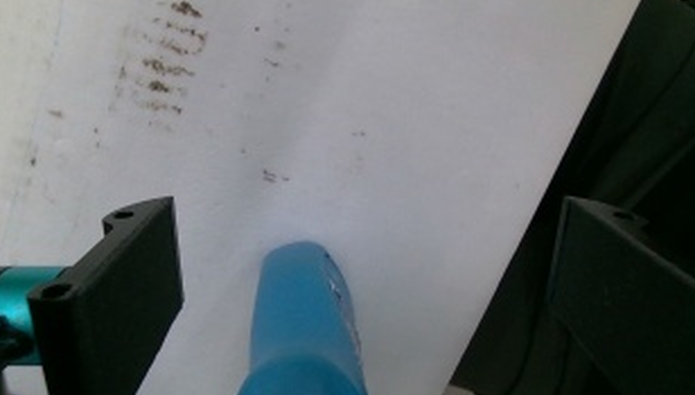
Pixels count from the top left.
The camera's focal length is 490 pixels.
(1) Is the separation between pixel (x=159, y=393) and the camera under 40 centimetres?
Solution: yes
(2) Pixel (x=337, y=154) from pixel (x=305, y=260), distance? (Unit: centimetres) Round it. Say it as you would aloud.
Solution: seven centimetres
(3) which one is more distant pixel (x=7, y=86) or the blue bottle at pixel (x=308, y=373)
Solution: pixel (x=7, y=86)
